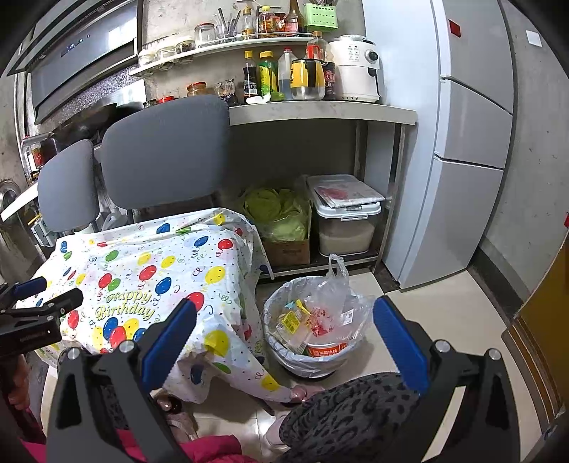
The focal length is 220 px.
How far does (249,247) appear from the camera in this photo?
652 mm

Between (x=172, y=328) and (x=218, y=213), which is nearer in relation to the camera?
(x=172, y=328)

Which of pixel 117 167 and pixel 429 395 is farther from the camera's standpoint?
pixel 117 167

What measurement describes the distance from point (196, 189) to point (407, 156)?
2.399ft

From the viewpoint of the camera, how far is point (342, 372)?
615 millimetres

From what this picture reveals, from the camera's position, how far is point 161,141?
450 mm

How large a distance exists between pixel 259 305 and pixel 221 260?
1.682 feet

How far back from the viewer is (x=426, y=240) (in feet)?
2.28

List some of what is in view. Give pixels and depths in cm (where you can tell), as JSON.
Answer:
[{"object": "lidded plastic container", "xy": [345, 214], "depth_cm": 77.5}, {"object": "white cooker", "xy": [359, 68], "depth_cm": 59.5}, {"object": "shelf", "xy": [320, 110], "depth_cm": 53.3}, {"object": "red-banded paper cup", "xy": [327, 351]}, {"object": "pale fridge", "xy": [459, 142], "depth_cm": 47.3}, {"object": "clear plastic bag", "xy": [334, 285]}]

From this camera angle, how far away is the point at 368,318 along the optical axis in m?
0.48

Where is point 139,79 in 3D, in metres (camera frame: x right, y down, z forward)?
(-0.683, -0.755, 0.646)

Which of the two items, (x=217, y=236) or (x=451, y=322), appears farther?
(x=451, y=322)

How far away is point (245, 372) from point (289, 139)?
3.111 feet

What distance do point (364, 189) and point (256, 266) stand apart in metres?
0.55

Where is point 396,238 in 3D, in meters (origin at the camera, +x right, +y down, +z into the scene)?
(0.489, -0.005, 0.869)

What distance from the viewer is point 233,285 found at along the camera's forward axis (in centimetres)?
37.5

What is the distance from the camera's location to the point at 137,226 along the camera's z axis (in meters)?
0.55

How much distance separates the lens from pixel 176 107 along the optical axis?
0.43 metres
